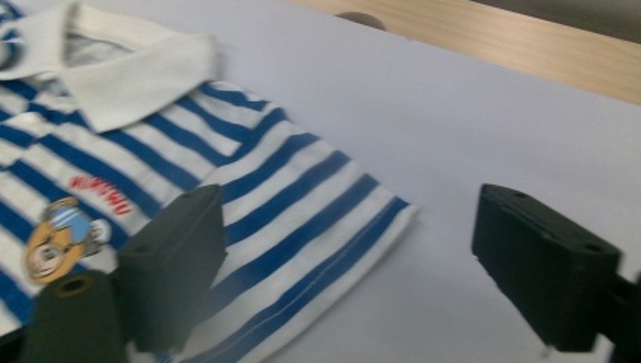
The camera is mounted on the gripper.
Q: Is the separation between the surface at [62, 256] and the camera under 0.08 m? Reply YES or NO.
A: NO.
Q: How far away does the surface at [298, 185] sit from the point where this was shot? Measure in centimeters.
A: ~14.9 cm.
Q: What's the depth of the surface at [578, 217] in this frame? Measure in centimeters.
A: ~14.5 cm.
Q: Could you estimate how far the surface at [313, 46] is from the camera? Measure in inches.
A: ~8.2 in.
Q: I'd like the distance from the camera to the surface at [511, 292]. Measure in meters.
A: ~0.083 m.
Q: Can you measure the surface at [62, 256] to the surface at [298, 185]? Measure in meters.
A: ~0.100 m.
